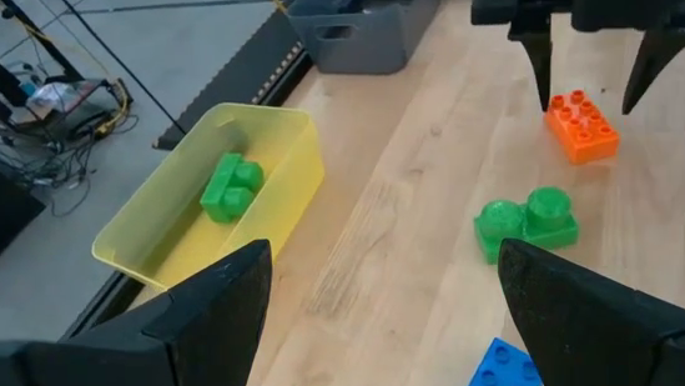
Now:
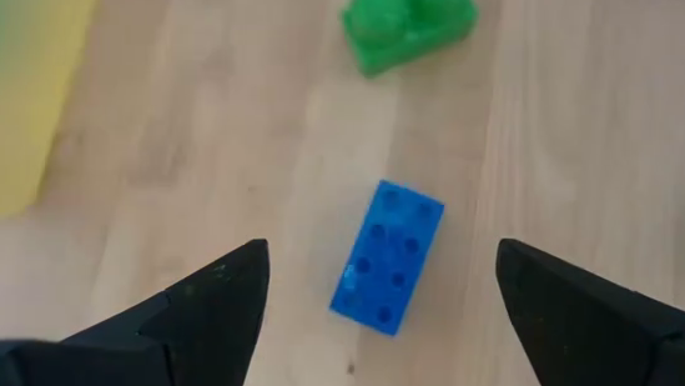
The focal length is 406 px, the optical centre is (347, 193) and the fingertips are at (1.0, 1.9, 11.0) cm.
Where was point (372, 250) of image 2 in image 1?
out of view
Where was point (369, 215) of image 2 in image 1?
[482, 363]
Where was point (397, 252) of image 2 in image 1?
out of view
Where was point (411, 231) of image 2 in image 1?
[517, 382]
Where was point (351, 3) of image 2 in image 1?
[480, 212]
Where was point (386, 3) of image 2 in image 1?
[506, 213]
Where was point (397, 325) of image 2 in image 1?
out of view
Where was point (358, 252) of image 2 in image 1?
out of view
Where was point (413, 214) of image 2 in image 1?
[519, 369]
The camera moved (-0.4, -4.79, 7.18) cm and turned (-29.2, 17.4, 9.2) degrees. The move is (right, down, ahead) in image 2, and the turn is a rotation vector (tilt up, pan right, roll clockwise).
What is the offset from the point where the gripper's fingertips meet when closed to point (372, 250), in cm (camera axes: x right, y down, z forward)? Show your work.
Match in image 1: out of view, so can't triangulate
Estimated depth ≈ 17.7 cm
Right of the camera = (x - centre x) × depth / focal length = (372 - 347) × 17.7 / 406 = 1.1 cm
Down from the camera = (y - centre y) × depth / focal length = (250 - 193) × 17.7 / 406 = 2.5 cm
From the fingertips = (right, down, depth) - fingertips = (1.1, 2.5, 17.7) - (1.0, 1.9, 11.0) = (0.1, 0.6, 6.7) cm
If I closed now, would that point be between the fingertips? no
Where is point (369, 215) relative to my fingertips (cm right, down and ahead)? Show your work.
Match in image 1: (482, 363)
Lens distortion: small
Corrected for the turn = (482, 363) rotated by (29.2, -17.4, -9.2) degrees = (354, 132)
Parallax in y = 132 - 215 = -83 px
Pixels from centre = 132 - 193 = -61 px
Depth = (focal length × move down - pixels from centre × move ahead) / parallax = (406 × (-4.79) - (-61) × 7.18) / (-83) = (-1944.74 - (-437.98)) / (-83) = -1506.76 / (-83) = 18.2 cm
Right of the camera = (x - centre x) × depth / focal length = (369 - 347) × 18.2 / 406 = 1.0 cm
Down from the camera = (y - centre y) × depth / focal length = (215 - 193) × 18.2 / 406 = 1.0 cm
From the fingertips = (right, down, depth) - fingertips = (1.0, 1.0, 18.2) - (1.0, 1.9, 11.0) = (0.0, -0.9, 7.2) cm
If I closed now, would that point be between the fingertips? no
